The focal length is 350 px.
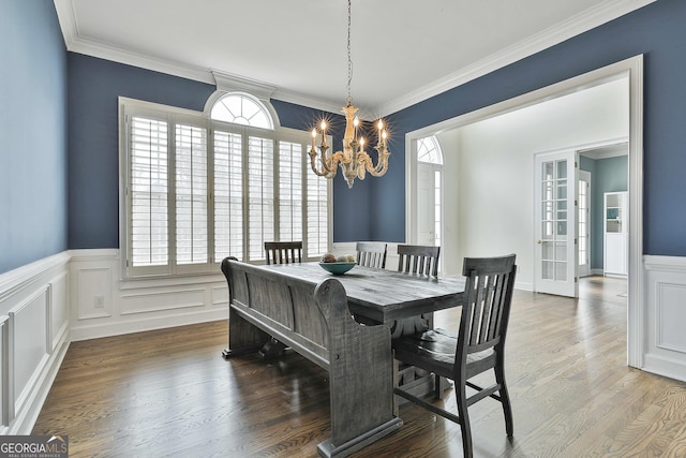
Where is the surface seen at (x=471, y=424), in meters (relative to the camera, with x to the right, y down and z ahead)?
(0.75, 1.14, 2.04)

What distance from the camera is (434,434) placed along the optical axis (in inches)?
75.7

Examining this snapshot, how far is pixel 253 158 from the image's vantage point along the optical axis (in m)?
4.49

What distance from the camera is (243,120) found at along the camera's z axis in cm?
455

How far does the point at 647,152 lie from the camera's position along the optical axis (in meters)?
2.74

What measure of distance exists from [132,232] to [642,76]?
16.0ft

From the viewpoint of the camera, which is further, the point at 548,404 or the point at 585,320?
the point at 585,320

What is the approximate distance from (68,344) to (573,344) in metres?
4.83

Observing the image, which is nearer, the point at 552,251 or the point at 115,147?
the point at 115,147

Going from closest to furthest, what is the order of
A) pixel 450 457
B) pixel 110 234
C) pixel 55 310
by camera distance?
pixel 450 457, pixel 55 310, pixel 110 234

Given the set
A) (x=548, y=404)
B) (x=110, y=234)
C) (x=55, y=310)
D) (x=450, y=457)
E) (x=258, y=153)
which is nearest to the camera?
(x=450, y=457)

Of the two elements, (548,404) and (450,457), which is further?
(548,404)

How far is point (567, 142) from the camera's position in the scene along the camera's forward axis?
560 cm

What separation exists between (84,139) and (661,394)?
5358 millimetres

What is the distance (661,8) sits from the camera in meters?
2.67

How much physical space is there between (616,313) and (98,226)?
20.4 ft

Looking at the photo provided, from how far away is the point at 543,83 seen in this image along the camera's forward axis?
3.39 meters

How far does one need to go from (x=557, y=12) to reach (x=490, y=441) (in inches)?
133

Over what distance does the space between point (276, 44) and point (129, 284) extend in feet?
9.80

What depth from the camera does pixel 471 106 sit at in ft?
13.4

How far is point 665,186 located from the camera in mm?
2652

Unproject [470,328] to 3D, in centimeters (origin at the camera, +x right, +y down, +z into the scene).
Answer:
(62, 48, 170)

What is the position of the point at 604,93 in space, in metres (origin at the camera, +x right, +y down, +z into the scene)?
(3.97, -2.05, 5.30)
